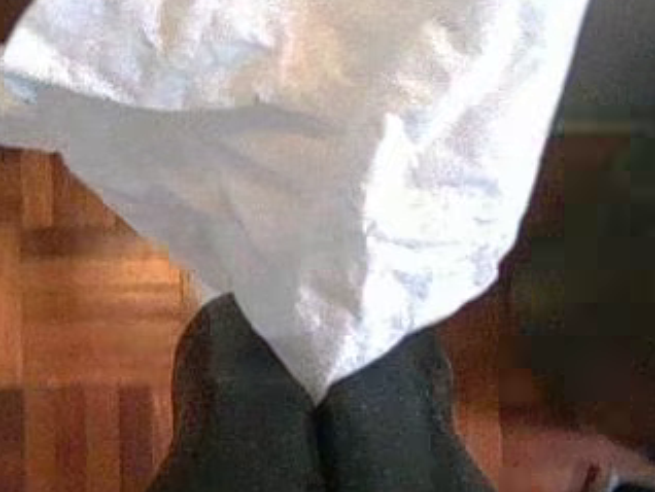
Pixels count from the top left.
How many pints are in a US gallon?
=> 8 pints
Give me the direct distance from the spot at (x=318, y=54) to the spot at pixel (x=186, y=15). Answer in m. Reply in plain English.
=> roughly 0.013 m
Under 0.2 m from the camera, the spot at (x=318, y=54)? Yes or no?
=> yes
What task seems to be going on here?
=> Picking up or handling white, cloth-like material
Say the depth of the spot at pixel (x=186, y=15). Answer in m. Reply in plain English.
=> The camera is 0.077 m from the spot at pixel (x=186, y=15).
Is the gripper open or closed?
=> The gripper's dark fingers are closed together.
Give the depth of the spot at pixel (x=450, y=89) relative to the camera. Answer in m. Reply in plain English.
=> Estimated at 0.071 m.
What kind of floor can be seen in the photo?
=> Brown wooden parquet
